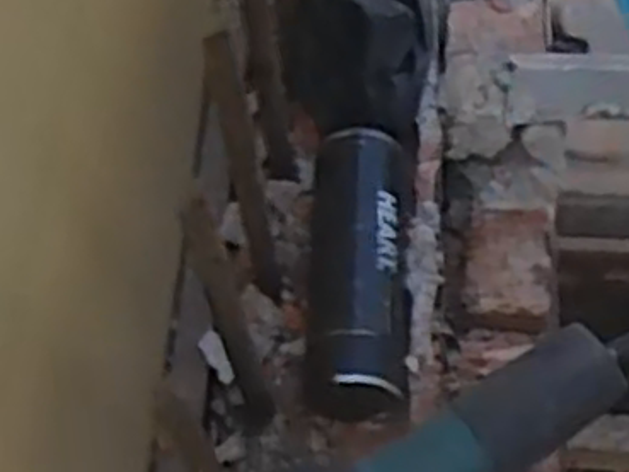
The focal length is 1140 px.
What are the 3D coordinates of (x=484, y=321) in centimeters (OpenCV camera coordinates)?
(13.4, 6.7, 88.6)

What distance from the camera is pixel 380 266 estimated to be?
32.48 inches

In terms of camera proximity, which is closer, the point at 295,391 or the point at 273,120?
the point at 295,391

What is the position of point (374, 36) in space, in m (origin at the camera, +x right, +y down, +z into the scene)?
(0.047, -0.156, 0.899)

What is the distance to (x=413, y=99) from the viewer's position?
92.4 cm

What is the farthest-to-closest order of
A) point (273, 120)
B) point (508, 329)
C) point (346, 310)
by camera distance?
point (273, 120)
point (508, 329)
point (346, 310)

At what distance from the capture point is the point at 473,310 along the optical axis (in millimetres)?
881

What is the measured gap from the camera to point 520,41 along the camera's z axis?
101.4 cm

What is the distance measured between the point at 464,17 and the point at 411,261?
0.957 ft

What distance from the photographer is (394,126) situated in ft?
3.030

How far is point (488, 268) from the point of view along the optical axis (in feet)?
2.929

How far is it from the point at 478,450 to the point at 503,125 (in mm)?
307

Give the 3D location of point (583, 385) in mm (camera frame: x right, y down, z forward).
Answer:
(170, 95, 709)

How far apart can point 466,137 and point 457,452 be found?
30.2 centimetres

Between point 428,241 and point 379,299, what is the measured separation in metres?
0.075

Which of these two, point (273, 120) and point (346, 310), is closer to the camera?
point (346, 310)

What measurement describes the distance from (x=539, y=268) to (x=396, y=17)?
0.744 feet

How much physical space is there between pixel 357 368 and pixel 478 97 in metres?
0.255

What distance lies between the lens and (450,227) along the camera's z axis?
985mm

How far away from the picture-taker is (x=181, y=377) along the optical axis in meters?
0.895

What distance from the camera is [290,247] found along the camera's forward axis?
3.059ft

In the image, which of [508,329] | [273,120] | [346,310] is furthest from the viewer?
[273,120]
